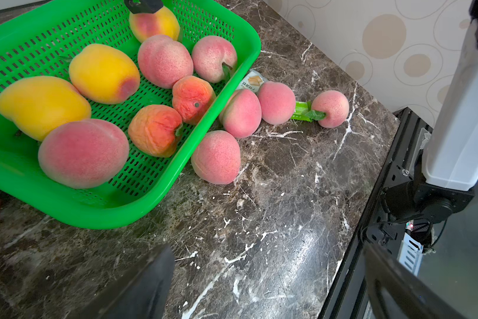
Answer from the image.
Give the fingertip-relative position of the yellow peach at (154, 24), gripper frame. Use cm. Round it.
left by 19, up by 10, forward by 33
how far ahead of the gripper tips is the green snack wrapper at (301, 110) along its axis
Use cm. Round it. Digits only.
35
Euclidean distance, fingertips → the green basket at (87, 210) (cm)? Round it. Digits only.
20
Need the left-right offset of the green snack wrapper at (301, 110) wrt the fingertips. Use cm. Round it.
right by 8
